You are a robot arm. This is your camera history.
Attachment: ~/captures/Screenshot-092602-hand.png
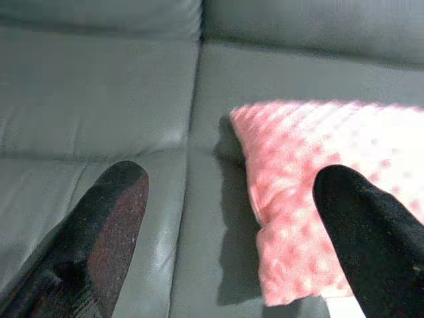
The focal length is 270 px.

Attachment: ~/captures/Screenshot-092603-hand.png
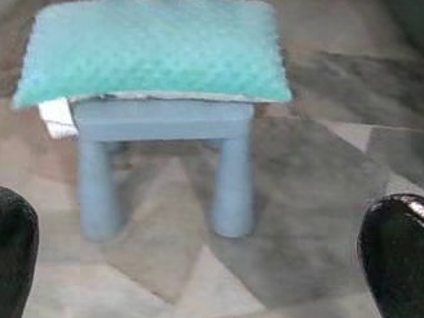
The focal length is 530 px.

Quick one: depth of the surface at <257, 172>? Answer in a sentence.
The camera is 110.0cm from the surface at <257, 172>.
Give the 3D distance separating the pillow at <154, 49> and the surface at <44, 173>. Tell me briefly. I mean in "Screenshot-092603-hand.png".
Close to 42.7cm.
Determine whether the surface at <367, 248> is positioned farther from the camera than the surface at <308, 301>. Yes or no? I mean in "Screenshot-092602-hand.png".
No
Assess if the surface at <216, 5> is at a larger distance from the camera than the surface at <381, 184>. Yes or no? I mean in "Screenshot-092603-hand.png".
No
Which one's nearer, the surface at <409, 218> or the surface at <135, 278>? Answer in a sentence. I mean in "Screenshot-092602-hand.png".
The surface at <409, 218> is nearer.
